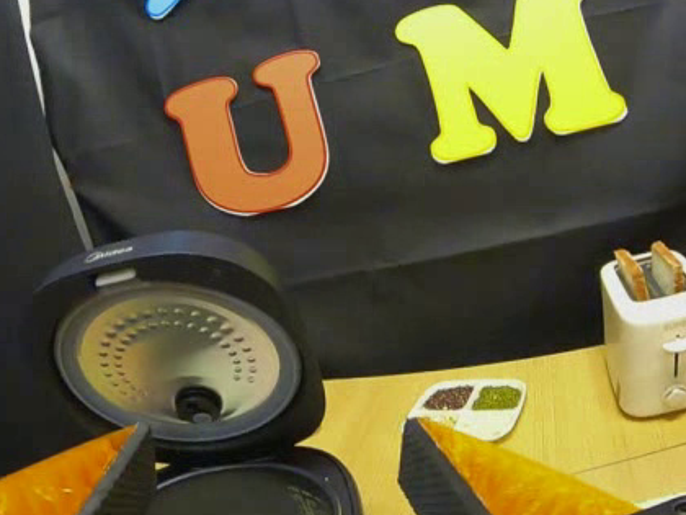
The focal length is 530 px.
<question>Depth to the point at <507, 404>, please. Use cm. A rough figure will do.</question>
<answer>63 centimeters, roughly.</answer>
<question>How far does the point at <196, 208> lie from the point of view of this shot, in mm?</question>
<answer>Roughly 935 millimeters.</answer>
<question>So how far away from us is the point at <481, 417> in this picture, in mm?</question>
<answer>Looks like 622 millimeters.</answer>
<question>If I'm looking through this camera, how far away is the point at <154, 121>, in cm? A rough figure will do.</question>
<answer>About 94 centimeters from the camera.</answer>
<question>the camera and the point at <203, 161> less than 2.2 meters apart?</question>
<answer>yes</answer>
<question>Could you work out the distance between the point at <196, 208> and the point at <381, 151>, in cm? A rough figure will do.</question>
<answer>approx 36 centimeters</answer>
